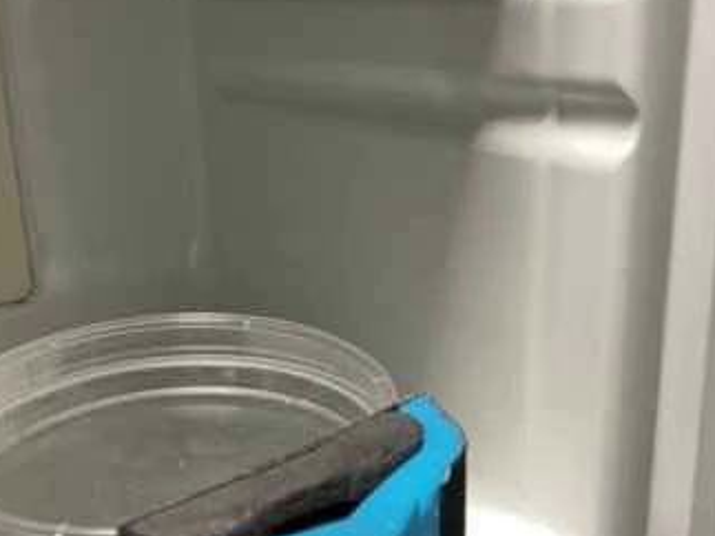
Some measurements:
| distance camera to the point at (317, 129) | 40.6 centimetres. |
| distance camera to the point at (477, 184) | 31.8 centimetres. |
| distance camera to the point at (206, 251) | 51.6 centimetres. |
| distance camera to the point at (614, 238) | 26.5 centimetres. |
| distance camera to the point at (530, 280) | 30.2 centimetres. |
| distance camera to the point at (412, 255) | 36.3 centimetres. |
